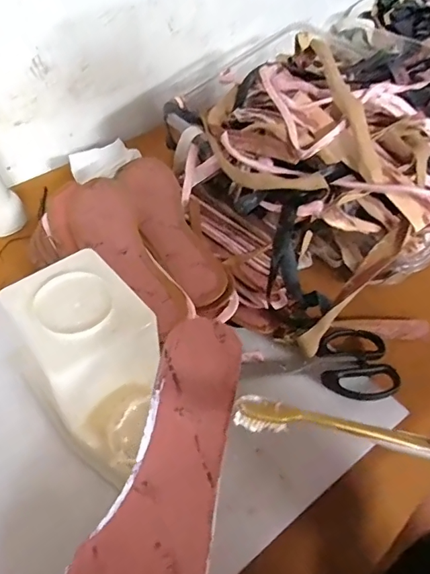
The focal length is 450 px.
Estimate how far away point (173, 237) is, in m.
0.49
